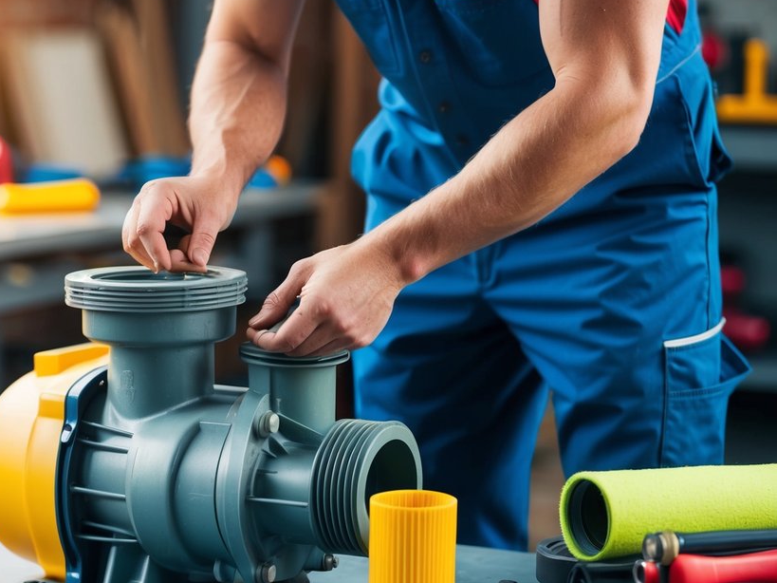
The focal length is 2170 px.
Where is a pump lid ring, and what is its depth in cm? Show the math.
Location: (154, 291)
Endpoints: (65, 291), (243, 291)
Size in the image = 243 - 65 = 178 px
True size: about 16.2 cm
Depth = focal length * true size / size in the image = 2170 * 16.2 / 178 = 197.5 cm
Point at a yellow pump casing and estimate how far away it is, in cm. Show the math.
Location: (29, 455)
Endpoints: (13, 550), (49, 351)
Size in the image = sqrt((49 - 13)^2 + (550 - 351)^2) = 202 px
True size: about 18.9 cm
Depth = focal length * true size / size in the image = 2170 * 18.9 / 202 = 203.0 cm
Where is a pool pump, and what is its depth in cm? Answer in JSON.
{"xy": [178, 457], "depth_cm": 195.5}
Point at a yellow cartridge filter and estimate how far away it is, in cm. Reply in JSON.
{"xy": [413, 572], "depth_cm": 187.9}
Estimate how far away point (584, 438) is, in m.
2.436
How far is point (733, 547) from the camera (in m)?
1.918
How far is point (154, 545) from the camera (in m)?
1.972
